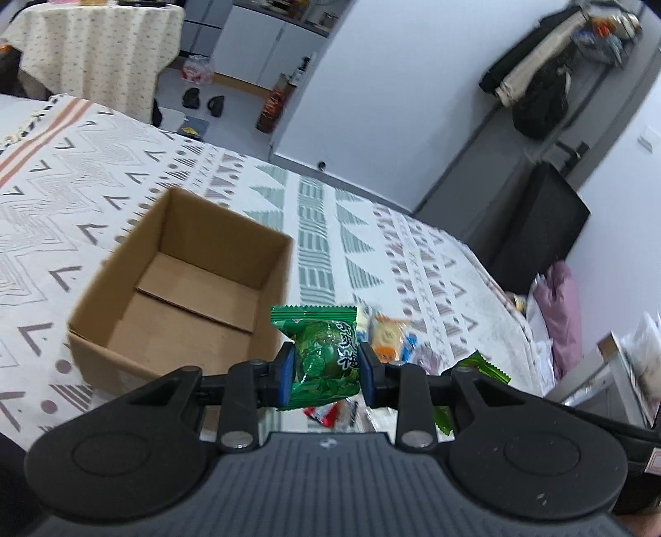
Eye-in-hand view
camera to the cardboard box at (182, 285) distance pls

That's 13.0 inches.

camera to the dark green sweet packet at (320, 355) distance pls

That's 5.2 inches.

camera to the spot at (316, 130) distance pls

That's 58.3 inches.

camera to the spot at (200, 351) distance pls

That's 11.5 inches.

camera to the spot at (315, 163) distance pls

That's 64.1 inches.

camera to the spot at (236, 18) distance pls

That's 69.8 inches.

